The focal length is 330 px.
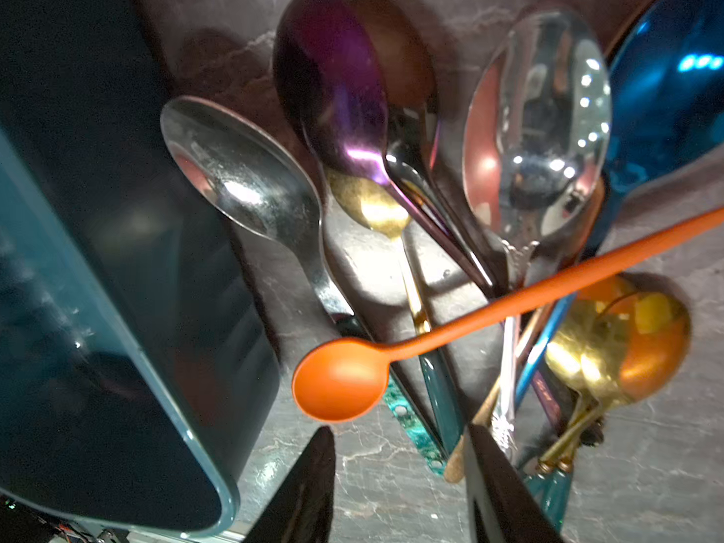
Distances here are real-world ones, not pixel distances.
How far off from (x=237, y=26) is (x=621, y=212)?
14.6cm

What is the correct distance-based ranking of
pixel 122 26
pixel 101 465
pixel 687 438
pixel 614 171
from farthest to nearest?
pixel 101 465 > pixel 687 438 > pixel 122 26 > pixel 614 171

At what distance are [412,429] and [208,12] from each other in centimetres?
19.2

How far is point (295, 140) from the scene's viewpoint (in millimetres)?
129

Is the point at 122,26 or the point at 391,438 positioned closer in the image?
the point at 122,26

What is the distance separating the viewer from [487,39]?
95mm

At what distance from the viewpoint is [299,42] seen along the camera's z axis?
100 mm

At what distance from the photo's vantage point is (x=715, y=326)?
0.382 feet

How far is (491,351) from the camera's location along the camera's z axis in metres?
0.153

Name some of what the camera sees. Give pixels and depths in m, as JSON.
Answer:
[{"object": "orange spoon", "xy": [495, 306], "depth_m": 0.122}]

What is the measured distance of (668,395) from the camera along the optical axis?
0.450 feet

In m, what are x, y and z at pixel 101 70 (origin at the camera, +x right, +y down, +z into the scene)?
(-0.075, -0.055, 0.104)

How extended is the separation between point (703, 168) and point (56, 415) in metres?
0.330

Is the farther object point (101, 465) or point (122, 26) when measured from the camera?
point (101, 465)

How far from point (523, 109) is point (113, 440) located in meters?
0.272

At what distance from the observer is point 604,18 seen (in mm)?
84

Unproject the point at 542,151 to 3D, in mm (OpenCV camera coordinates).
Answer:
(52, -32, 89)

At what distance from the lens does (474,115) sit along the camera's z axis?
0.093 meters
